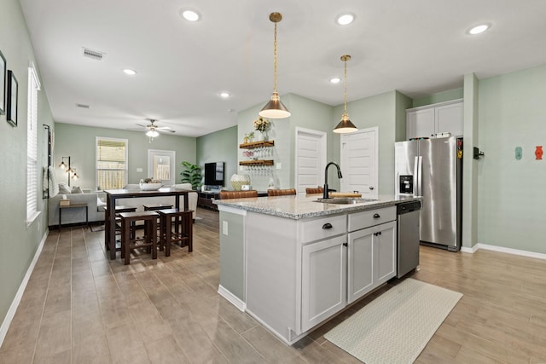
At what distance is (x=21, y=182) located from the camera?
8.11 feet

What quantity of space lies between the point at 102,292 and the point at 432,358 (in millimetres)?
2801

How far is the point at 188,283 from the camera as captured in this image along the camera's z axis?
2.71 metres

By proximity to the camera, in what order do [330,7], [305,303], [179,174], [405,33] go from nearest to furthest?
[305,303] < [330,7] < [405,33] < [179,174]

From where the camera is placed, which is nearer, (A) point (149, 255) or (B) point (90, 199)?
(A) point (149, 255)

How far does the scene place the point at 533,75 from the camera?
3697 mm

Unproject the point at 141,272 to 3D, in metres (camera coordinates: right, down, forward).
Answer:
(-1.57, 1.08, 3.03)

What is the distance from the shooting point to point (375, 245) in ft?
7.59

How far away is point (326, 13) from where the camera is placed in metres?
2.48

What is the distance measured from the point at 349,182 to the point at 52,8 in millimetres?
5055

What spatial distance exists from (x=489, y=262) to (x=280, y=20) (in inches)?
159

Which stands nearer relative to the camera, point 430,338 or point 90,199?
point 430,338

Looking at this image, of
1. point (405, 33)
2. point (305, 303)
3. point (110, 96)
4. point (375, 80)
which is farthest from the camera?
point (110, 96)

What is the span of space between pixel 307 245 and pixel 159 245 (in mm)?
3065

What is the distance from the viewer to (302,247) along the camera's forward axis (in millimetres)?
1648

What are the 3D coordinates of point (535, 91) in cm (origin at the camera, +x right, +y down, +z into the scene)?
(379, -131, 368)

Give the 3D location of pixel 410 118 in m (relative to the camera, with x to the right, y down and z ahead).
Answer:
(2.67, -1.22, 4.93)

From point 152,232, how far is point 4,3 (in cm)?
275

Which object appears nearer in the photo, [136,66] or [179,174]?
[136,66]

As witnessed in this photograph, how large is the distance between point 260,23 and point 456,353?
126 inches

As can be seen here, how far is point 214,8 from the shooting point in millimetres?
2410

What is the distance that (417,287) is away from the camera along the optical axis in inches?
103

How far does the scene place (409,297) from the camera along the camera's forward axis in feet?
7.88
